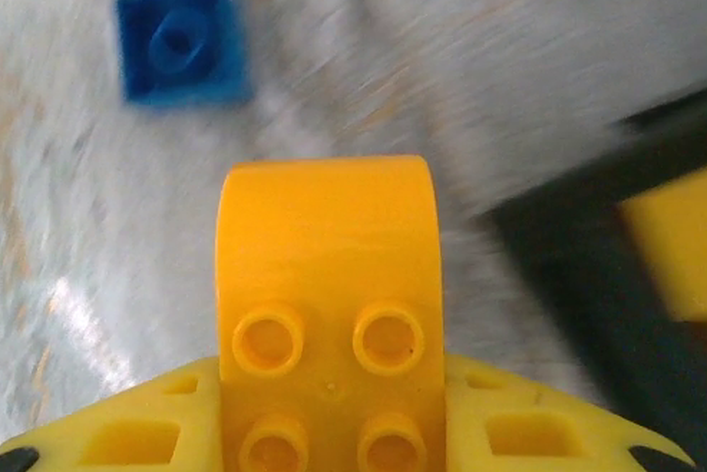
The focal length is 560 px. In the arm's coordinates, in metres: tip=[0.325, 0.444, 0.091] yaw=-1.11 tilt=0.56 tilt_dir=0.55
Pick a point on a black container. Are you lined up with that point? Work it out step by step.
Black container: at (611, 261)
Going straight down, the gripper lands at: (332, 386)
Offset right in the picture ≈ 0.057 m
Offset up in the picture ≈ 0.018 m
Picture right, in the arm's axes = (cos(yaw), sin(yaw)) = (cos(-1.11), sin(-1.11)) = (0.445, -0.896)
Picture up, in the arm's axes = (-sin(yaw), cos(yaw)) = (0.896, 0.445)
Move = offset right * picture right + offset up * picture up = 0.057 * (0.445, -0.896) + 0.018 * (0.896, 0.445) = (0.041, -0.043) m
New position = tip + move = (0.325, 0.444) + (0.041, -0.043) = (0.366, 0.401) m
Length of the move = sqrt(0.041^2 + (-0.043)^2) = 0.059 m
Lined up (within 0.02 m)? 0.059 >= 0.02, so no
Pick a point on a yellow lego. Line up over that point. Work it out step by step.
Yellow lego: at (327, 319)
Going straight down, the gripper lands at: (332, 386)
Offset right in the picture ≈ 0.000 m
Offset up in the picture ≈ 0.013 m
Picture right, in the arm's axes = (cos(yaw), sin(yaw)) = (cos(-1.11), sin(-1.11)) = (0.445, -0.896)
Picture up, in the arm's axes = (-sin(yaw), cos(yaw)) = (0.896, 0.445)
Move = offset right * picture right + offset up * picture up = 0.000 * (0.445, -0.896) + 0.013 * (0.896, 0.445) = (0.012, 0.006) m
New position = tip + move = (0.325, 0.444) + (0.012, 0.006) = (0.337, 0.450) m
Length of the move = sqrt(0.012^2 + 0.006^2) = 0.013 m
Lined up before the move (within 0.02 m)? 0.013 < 0.02, so yes
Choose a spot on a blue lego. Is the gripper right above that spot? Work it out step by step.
Blue lego: at (182, 43)
Going straight down, the gripper lands at: (332, 386)
Offset right in the picture ≈ -0.042 m
Offset up in the picture ≈ 0.078 m
Picture right, in the arm's axes = (cos(yaw), sin(yaw)) = (cos(-1.11), sin(-1.11)) = (0.445, -0.896)
Picture up, in the arm's axes = (-sin(yaw), cos(yaw)) = (0.896, 0.445)
Move = offset right * picture right + offset up * picture up = -0.042 * (0.445, -0.896) + 0.078 * (0.896, 0.445) = (0.051, 0.072) m
New position = tip + move = (0.325, 0.444) + (0.051, 0.072) = (0.376, 0.516) m
Length of the move = sqrt(0.051^2 + 0.072^2) = 0.088 m
Lined up (within 0.02 m)? 0.088 >= 0.02, so no
